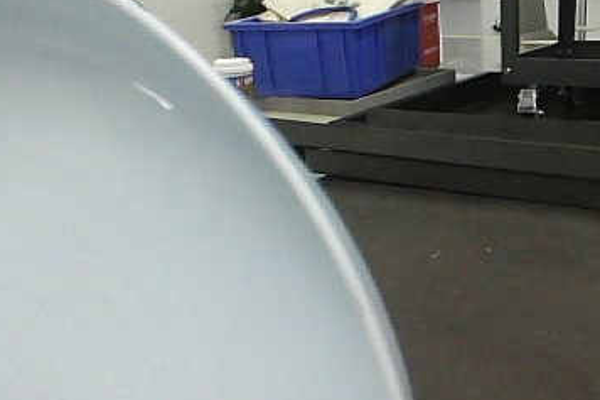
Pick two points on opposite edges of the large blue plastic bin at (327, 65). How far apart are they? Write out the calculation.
Physical span ≈ 16.1 cm
Opposite edges: (323, 22), (330, 96)
Span in pixels = sqrt((330 - 323)^2 + (96 - 22)^2) = 74 px
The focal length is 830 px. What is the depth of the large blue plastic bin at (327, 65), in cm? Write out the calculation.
Distance from the camera = focal length * physical span / span in pixels = 830 * 16.1 / 74 = 180.6 cm
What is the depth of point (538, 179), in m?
1.079
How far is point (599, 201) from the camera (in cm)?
104.3
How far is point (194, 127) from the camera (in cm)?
14.6
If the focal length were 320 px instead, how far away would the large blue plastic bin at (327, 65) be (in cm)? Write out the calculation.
Distance from the camera = focal length * physical span / span in pixels = 320 * 16.1 / 74 = 69.6 cm
